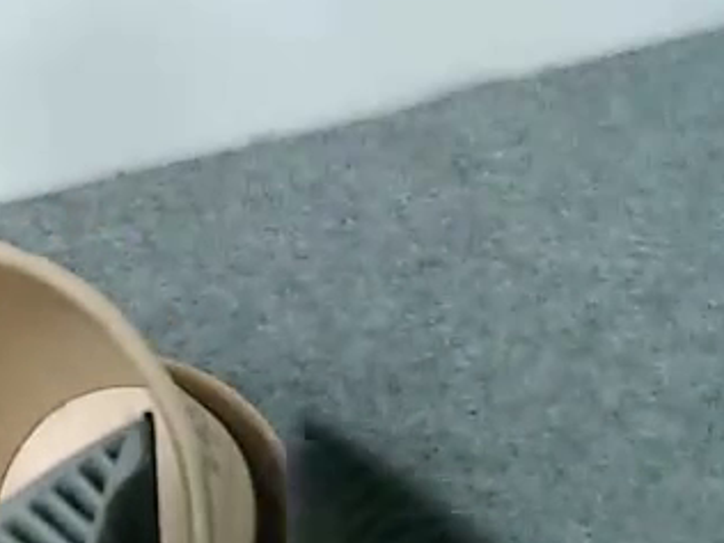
From the viewpoint of this photo, the spot at (438, 326) is 14.0 inches away.
From the lens, the spot at (571, 486) is about 13.4 inches away.
The direct distance between the spot at (578, 521) and the spot at (571, 486) works out to 0.4 inches.
